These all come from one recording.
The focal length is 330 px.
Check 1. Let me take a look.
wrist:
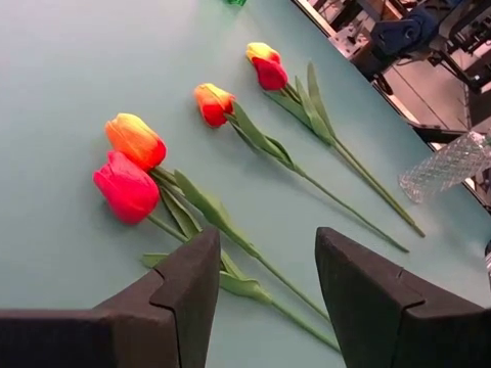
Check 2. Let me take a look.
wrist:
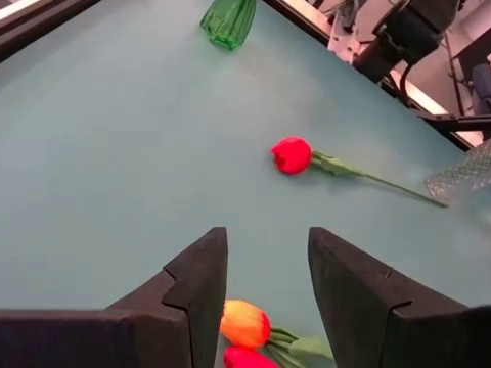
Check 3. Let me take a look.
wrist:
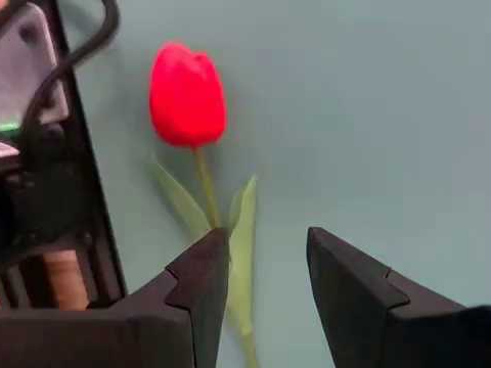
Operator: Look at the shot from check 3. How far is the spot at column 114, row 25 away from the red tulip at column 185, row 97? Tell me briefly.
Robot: Just about 5.7 centimetres.
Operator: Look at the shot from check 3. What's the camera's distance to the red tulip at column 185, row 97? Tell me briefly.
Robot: Depth: 14.3 centimetres.
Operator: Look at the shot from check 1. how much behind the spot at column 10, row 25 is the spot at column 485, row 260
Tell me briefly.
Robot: Looks like 28.2 centimetres.
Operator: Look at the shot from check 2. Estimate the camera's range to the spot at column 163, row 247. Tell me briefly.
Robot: 27.0 centimetres from the camera.
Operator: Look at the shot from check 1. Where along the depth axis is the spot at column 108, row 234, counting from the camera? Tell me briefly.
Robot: Estimated at 21.1 centimetres.
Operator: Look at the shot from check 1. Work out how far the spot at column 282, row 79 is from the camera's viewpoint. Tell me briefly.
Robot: Roughly 39.8 centimetres from the viewpoint.
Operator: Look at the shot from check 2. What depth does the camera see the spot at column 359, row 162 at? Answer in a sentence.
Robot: The depth is 46.2 centimetres.
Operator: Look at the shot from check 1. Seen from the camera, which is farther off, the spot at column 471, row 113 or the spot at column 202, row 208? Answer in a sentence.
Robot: The spot at column 471, row 113 is the farther one.
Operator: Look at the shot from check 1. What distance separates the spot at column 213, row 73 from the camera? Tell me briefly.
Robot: Estimated at 37.0 centimetres.
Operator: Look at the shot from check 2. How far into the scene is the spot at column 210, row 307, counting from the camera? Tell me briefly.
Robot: Close to 7.3 centimetres.
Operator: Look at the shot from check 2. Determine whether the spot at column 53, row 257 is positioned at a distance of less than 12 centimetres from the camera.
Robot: no
